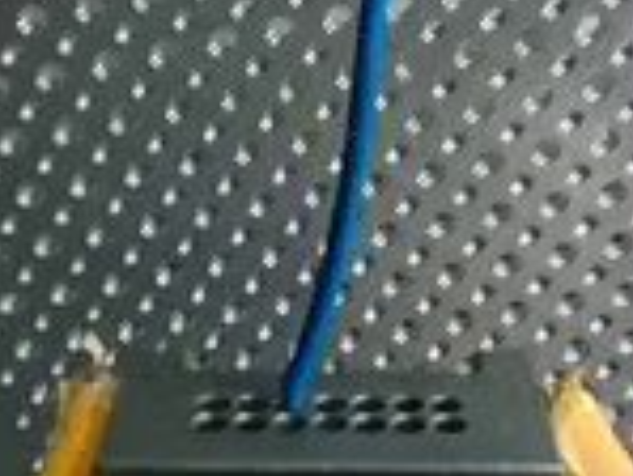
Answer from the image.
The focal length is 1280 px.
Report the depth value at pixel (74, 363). 47.8 centimeters
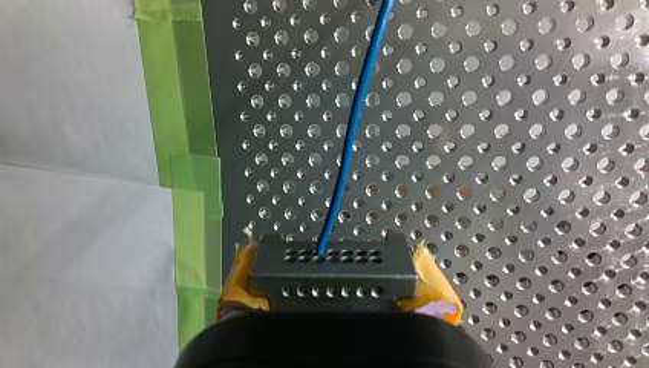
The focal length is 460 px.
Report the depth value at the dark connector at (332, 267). 11.0 centimeters
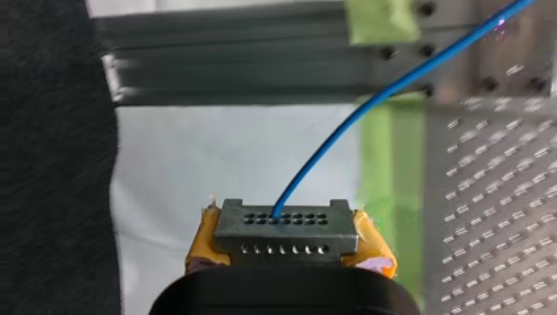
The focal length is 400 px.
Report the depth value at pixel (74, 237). 46.4 centimeters
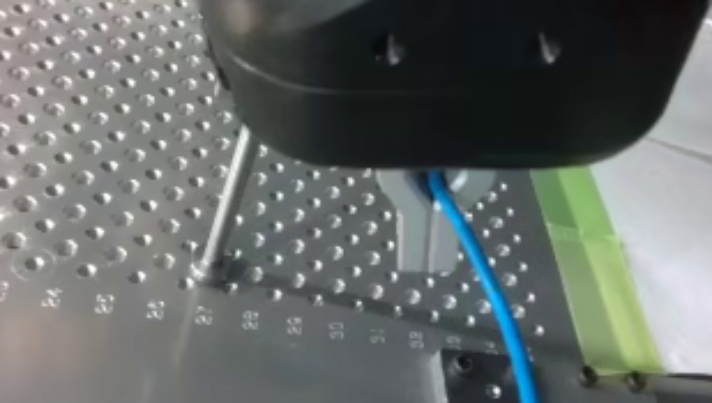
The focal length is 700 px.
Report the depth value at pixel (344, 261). 34.6 centimeters
